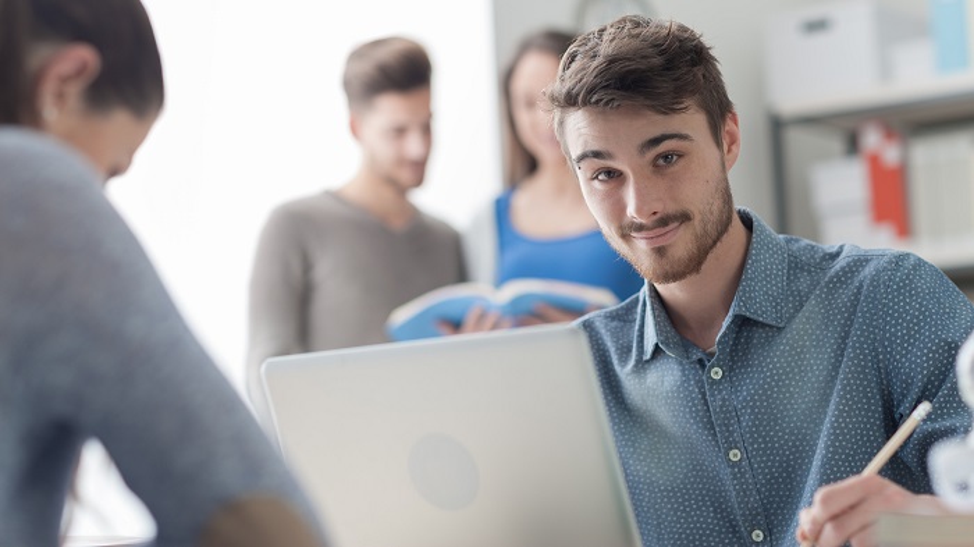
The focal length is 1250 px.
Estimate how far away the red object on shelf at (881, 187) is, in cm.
327.9
